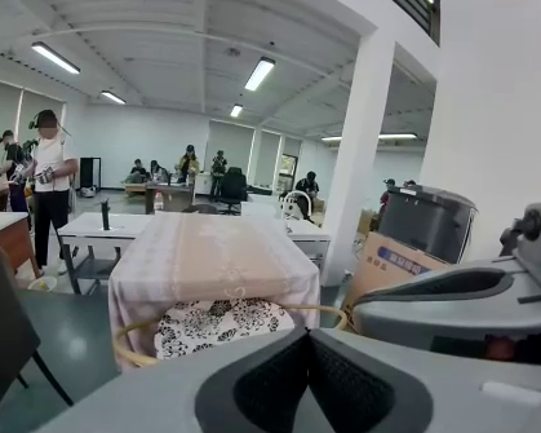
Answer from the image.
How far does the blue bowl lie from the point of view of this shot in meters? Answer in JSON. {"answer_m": null}
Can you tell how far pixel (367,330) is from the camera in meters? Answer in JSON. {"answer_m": 0.08}
